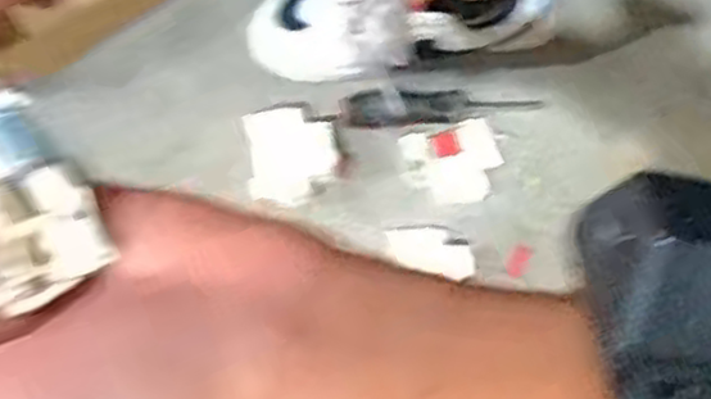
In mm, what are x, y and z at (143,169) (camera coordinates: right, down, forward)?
(-183, -27, 804)

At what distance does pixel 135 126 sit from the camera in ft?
2.633

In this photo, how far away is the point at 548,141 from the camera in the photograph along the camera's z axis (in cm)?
77.5

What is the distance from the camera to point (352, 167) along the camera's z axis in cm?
77.8

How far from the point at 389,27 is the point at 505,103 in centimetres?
13.8

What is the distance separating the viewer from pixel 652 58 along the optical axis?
786mm

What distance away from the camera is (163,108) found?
0.811 m

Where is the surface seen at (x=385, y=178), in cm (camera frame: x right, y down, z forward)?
(2.7, -1.8, 77.7)

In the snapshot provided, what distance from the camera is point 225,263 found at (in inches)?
7.52

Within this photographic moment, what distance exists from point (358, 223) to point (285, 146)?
9.0 cm

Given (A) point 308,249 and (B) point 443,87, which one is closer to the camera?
(A) point 308,249

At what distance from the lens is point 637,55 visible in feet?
2.585

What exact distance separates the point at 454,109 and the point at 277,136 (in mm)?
155

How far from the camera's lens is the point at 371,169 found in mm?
779

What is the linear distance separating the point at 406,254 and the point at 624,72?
0.256 m

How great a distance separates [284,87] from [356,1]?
121 millimetres

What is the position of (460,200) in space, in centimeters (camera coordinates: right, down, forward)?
(9.1, 0.1, 77.1)

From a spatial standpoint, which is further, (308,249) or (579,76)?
(579,76)

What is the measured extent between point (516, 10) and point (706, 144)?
0.206 metres

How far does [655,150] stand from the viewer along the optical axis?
2.505ft
